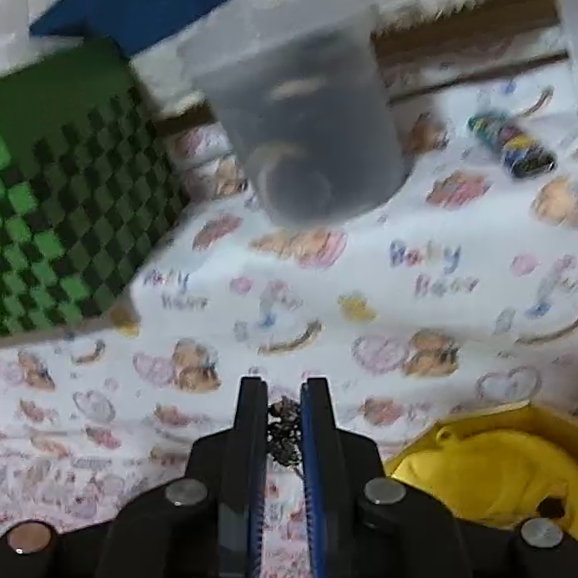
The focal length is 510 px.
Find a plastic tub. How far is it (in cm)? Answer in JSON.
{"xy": [293, 82], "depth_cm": 20.8}
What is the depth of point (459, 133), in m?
0.28
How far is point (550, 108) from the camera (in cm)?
25.4
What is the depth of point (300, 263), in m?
0.23
